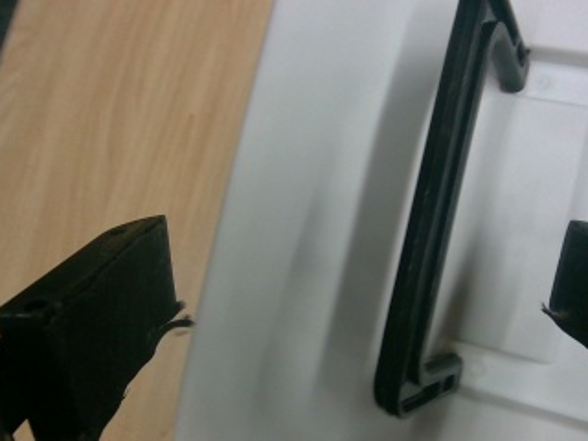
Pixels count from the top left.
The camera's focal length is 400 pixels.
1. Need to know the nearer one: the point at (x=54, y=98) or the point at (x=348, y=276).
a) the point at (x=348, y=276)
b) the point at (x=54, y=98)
a
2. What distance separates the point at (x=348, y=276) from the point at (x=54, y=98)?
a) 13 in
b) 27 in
a
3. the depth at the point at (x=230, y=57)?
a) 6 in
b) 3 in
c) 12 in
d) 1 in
c
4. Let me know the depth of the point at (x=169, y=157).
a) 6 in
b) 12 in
b
